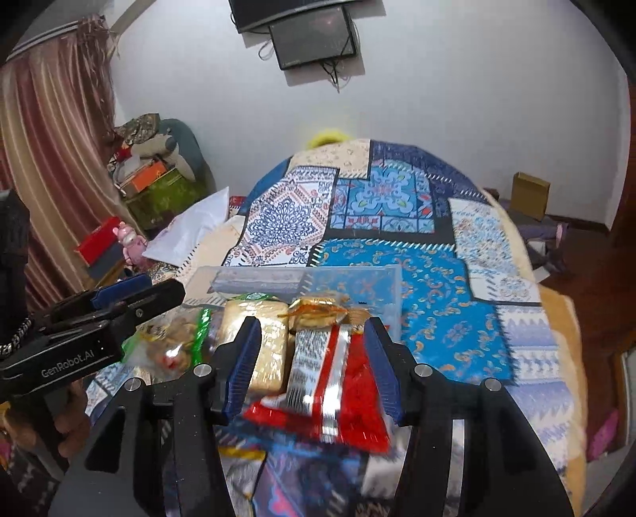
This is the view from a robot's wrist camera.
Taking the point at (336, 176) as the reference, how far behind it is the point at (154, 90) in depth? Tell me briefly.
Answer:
Something like 0.693 m.
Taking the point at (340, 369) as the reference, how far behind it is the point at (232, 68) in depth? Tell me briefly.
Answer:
Something like 0.878 m.
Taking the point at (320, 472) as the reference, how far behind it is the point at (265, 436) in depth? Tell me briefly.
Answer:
Something like 0.035 m.
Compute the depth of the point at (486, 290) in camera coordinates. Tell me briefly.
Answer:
0.258 m.
